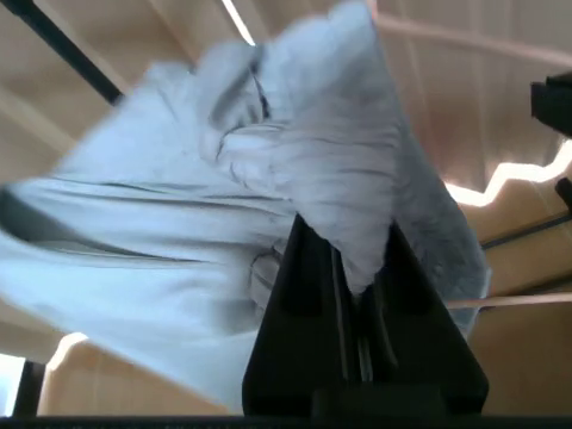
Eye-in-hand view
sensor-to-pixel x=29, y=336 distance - 145.9cm
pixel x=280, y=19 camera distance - 64.8cm
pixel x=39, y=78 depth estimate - 67.5cm
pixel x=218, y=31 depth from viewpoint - 65.2cm
